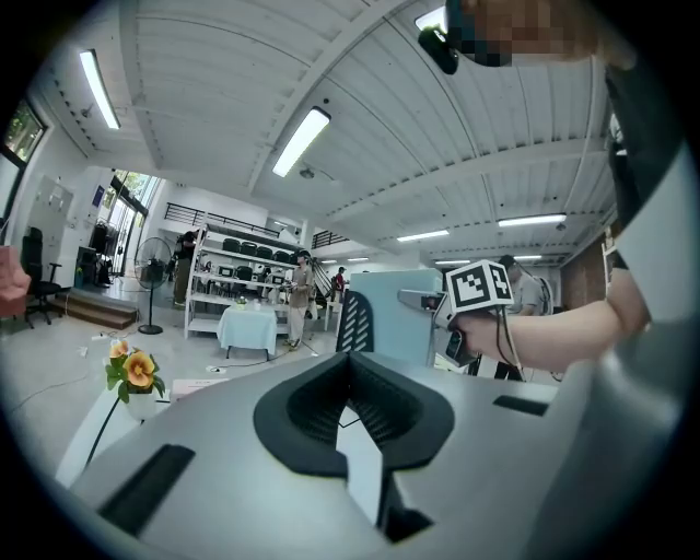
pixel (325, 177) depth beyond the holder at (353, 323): 6.9 ft
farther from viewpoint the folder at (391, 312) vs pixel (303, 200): pixel (303, 200)
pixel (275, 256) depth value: 9.5 ft
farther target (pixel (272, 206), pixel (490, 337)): pixel (272, 206)
